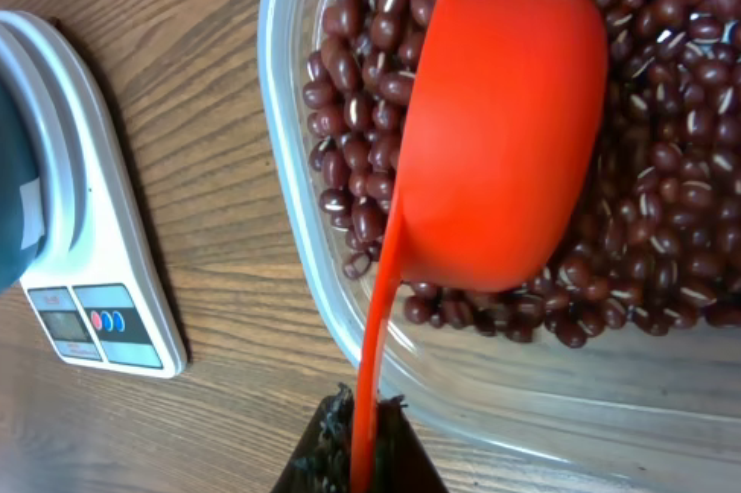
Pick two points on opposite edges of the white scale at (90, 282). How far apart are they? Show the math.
Real span ≈ 21.3 cm
Edges: (4, 10), (119, 370)
Span in pixels = √((119 − 4)² + (370 − 10)²) = 378 px
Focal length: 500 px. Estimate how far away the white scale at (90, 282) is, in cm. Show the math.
Depth = focal length × real span ÷ span in pixels = 500 × 21.3 ÷ 378 = 28.2 cm
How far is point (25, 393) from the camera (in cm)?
48.2
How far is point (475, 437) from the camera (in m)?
0.189
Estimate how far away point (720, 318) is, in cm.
10.2
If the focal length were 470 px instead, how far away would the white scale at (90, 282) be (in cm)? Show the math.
Depth = focal length × real span ÷ span in pixels = 470 × 21.3 ÷ 378 = 26.5 cm
